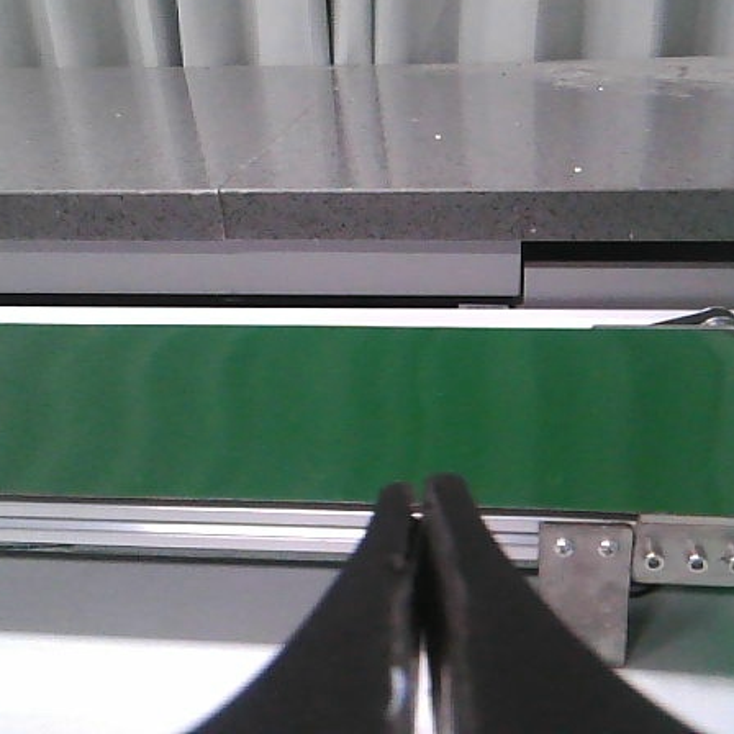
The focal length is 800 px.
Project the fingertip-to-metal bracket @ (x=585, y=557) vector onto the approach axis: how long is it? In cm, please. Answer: 14.8 cm
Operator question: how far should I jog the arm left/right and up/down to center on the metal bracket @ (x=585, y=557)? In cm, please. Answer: 5.8 cm to the right, 11.2 cm down
